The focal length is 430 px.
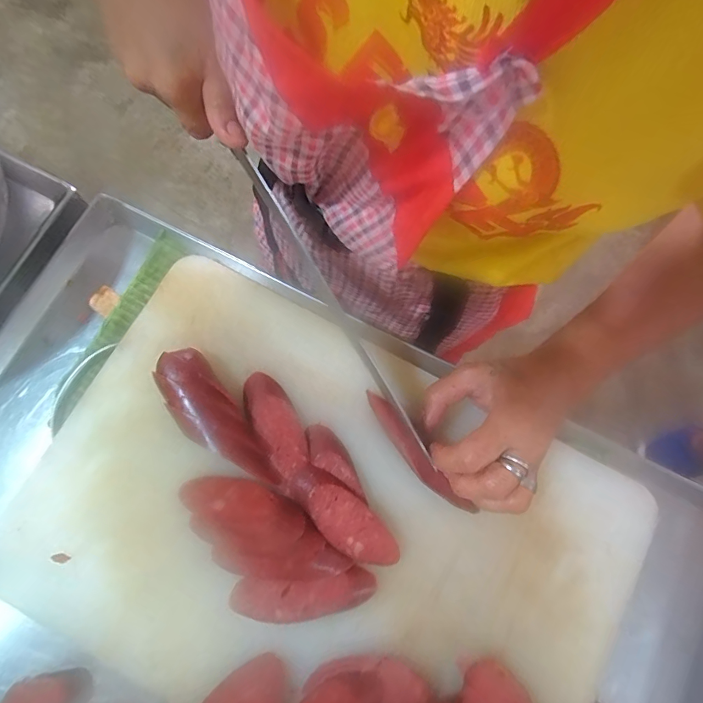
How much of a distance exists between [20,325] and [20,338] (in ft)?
0.04

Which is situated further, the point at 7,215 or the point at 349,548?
the point at 7,215

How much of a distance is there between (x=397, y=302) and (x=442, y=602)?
25.6cm

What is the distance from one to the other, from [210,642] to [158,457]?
0.454 ft

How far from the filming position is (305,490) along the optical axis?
1.021 feet

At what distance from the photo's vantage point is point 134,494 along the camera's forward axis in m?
0.33

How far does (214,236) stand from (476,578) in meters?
1.27

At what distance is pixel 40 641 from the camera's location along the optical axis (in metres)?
0.32

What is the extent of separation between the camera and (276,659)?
0.30 m

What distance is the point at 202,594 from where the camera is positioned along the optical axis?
318 mm

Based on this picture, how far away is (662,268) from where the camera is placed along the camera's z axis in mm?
300

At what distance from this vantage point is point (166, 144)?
152.2cm

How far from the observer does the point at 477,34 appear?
16.0 cm

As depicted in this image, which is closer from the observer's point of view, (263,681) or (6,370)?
(263,681)

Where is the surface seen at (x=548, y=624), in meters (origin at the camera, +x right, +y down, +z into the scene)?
(0.142, 0.196, 0.309)

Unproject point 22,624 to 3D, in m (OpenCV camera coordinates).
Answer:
(-0.244, 0.203, 0.319)

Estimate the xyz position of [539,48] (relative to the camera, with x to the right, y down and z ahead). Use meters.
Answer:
(0.066, -0.107, 0.152)

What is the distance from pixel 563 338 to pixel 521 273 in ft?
0.19

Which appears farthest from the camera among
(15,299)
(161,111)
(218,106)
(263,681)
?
(161,111)

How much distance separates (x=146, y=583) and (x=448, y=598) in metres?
0.22

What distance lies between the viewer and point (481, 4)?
0.15 m

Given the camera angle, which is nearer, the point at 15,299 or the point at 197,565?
the point at 197,565

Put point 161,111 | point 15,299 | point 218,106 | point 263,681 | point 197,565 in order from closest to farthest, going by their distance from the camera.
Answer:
point 218,106
point 263,681
point 197,565
point 15,299
point 161,111
